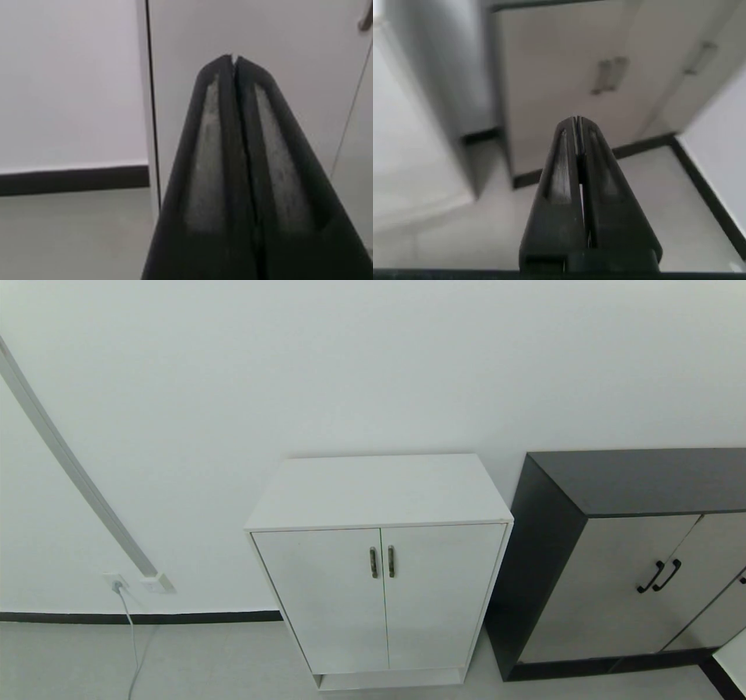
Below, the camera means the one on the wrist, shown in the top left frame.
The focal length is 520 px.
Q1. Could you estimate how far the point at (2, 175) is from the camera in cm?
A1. 103.0cm

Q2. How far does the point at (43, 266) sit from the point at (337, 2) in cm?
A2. 74.5cm

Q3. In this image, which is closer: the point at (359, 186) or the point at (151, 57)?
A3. the point at (151, 57)

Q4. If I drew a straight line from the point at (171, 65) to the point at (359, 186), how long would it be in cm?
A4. 36.3cm

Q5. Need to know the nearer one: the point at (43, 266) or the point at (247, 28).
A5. the point at (247, 28)

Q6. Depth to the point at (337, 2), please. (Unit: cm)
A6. 48.2cm

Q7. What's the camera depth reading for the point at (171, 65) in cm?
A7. 51.3cm

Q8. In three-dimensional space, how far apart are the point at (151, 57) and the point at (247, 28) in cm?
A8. 9.7cm

